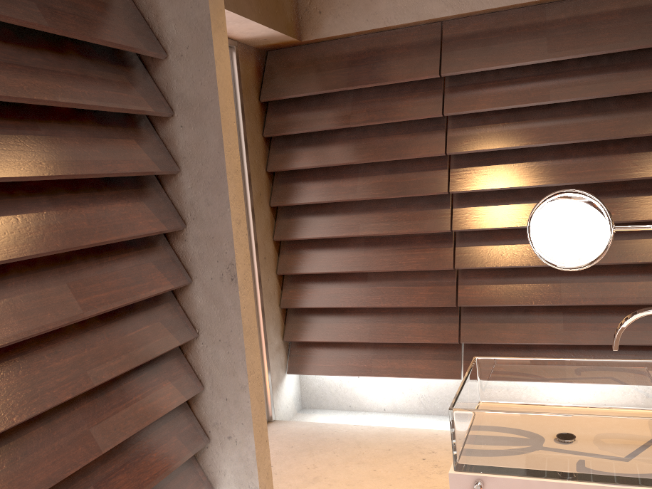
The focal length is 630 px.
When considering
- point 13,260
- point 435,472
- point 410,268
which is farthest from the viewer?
point 410,268

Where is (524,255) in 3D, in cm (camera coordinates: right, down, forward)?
(95, 5, 303)

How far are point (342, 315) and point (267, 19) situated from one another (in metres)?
1.58

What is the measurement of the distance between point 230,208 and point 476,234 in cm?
151

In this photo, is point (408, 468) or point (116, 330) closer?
point (116, 330)

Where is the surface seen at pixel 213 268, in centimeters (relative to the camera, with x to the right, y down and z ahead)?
(-38, 8, 214)

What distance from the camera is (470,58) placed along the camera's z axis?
118 inches

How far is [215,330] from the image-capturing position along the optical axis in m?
2.17

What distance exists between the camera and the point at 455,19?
3125 millimetres

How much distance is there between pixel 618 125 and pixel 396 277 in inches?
50.7

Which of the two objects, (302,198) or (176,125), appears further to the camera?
(302,198)

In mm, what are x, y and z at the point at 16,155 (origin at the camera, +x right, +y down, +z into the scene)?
(-753, -216, 1541)

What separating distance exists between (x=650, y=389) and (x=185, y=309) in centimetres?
146

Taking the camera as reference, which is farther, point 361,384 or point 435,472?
point 361,384

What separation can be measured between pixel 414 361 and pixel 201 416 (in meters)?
1.40

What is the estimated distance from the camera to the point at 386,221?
3.26 metres

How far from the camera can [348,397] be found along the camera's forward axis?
363 cm

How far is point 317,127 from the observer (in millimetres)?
3297

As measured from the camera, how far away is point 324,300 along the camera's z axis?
3428 mm

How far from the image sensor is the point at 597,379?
1.42 m

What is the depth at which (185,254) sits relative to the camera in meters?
2.17

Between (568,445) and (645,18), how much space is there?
2.32 meters

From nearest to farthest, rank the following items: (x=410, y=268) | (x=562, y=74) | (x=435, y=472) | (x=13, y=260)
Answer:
(x=13, y=260), (x=435, y=472), (x=562, y=74), (x=410, y=268)
